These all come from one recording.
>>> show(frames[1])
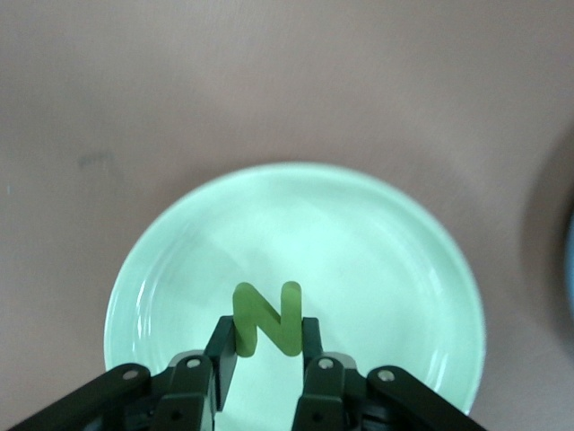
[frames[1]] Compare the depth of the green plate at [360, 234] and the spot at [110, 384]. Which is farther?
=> the green plate at [360, 234]
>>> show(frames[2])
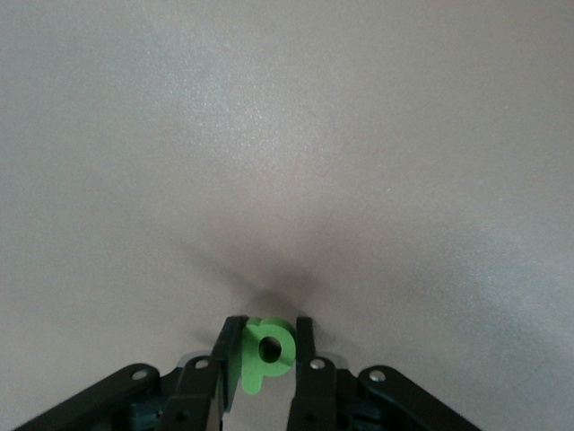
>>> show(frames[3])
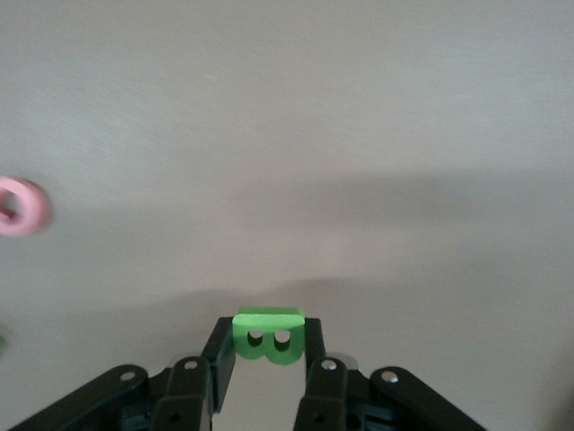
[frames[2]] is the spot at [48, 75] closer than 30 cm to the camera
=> yes
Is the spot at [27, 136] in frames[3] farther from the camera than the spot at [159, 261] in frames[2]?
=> yes
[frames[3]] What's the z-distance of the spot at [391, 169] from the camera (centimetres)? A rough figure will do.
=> approx. 21 cm
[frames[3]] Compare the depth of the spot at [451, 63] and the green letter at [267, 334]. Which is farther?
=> the spot at [451, 63]
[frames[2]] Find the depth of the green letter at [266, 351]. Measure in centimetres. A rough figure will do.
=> approx. 16 cm
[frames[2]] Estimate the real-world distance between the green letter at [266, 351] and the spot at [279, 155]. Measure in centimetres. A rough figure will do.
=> approx. 9 cm
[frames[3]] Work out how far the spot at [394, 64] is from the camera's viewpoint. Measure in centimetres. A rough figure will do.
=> approx. 20 cm
